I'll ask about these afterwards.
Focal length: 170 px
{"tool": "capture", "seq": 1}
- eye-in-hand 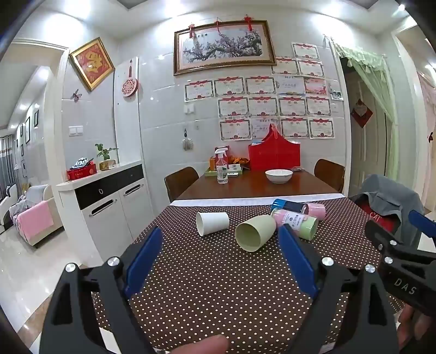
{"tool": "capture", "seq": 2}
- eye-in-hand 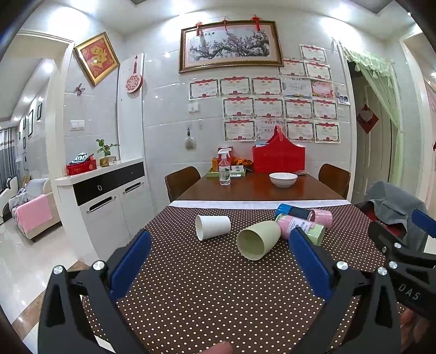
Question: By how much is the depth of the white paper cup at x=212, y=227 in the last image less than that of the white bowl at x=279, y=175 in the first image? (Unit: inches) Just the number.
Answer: 17.5

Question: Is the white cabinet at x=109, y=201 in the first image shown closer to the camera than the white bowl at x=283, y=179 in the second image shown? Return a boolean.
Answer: false

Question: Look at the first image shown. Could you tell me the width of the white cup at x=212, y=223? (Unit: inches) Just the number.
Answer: 2.4

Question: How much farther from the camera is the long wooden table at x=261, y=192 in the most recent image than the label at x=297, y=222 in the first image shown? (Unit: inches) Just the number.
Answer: 16.9

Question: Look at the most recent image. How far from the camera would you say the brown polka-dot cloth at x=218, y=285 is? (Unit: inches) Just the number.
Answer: 11.4

